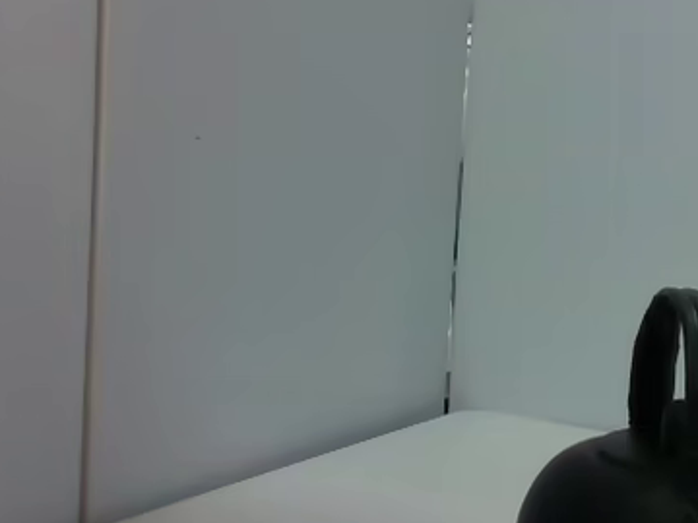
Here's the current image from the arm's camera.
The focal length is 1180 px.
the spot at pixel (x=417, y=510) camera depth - 68.6 cm
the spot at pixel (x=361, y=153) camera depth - 82.2 cm
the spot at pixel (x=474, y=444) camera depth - 84.5 cm
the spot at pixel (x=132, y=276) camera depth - 64.6 cm
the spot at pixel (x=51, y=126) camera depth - 58.9 cm
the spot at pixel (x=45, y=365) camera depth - 60.2 cm
